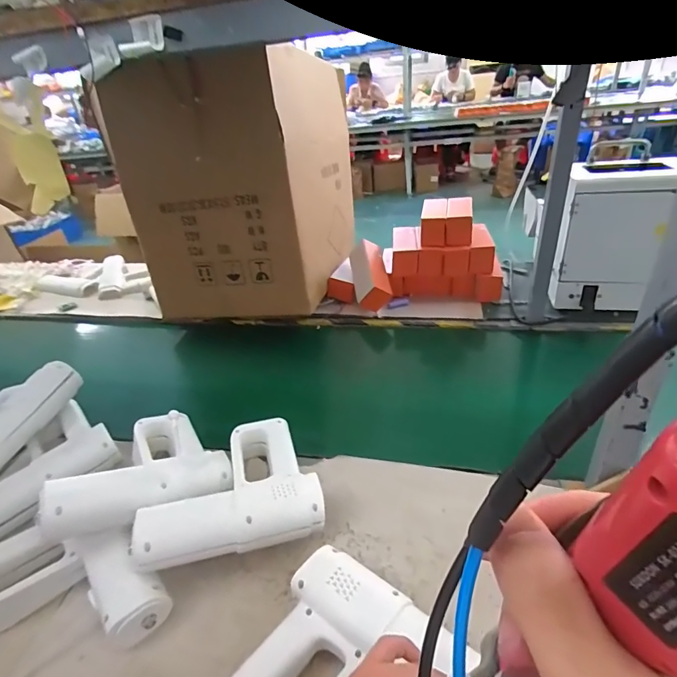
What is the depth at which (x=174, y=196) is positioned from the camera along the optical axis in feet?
2.88

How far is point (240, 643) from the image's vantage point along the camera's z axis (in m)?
0.45

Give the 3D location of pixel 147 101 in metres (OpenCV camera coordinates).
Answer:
(-0.358, -0.444, 0.799)

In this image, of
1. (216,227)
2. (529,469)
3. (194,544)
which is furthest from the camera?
(216,227)

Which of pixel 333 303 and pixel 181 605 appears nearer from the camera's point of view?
pixel 181 605

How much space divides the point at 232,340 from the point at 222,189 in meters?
0.36

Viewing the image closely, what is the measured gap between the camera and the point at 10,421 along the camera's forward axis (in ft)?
2.09

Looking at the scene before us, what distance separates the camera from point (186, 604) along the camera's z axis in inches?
18.52

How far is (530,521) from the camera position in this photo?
0.437 feet

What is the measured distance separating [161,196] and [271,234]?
241mm

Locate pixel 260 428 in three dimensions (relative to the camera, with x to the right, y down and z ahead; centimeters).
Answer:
(-11.3, 13.1, 62.1)

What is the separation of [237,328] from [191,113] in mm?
475

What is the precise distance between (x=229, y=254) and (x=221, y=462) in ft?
1.59

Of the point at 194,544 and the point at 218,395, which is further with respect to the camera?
the point at 218,395

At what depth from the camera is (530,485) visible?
0.12 m

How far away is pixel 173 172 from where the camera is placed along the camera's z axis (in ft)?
2.80

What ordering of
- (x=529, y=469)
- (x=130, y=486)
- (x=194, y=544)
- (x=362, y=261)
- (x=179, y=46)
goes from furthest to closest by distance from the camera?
(x=362, y=261), (x=130, y=486), (x=194, y=544), (x=179, y=46), (x=529, y=469)

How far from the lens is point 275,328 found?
1044 mm

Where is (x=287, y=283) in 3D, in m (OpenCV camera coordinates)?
(-0.108, -0.116, 0.909)

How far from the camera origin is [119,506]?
507 mm

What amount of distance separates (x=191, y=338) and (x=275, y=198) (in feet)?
1.40

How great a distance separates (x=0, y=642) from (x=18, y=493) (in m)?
0.18

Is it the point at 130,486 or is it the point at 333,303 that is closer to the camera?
the point at 130,486
